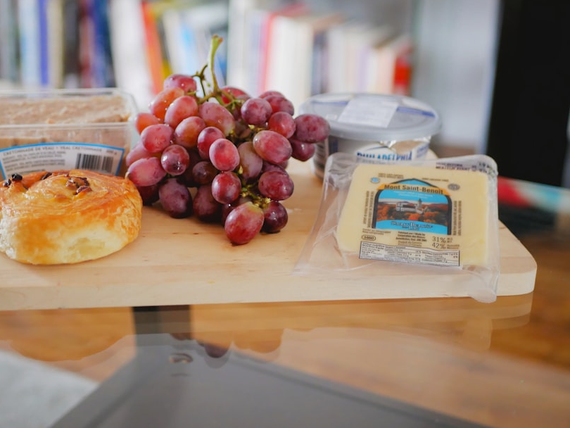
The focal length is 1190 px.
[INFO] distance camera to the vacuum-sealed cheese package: 807 mm
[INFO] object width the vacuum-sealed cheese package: 123 mm
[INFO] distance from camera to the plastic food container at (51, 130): 883 mm
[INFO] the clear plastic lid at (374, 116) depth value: 919 mm
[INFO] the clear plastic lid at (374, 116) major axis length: 109 mm
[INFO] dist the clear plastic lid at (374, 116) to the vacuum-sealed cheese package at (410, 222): 136 mm
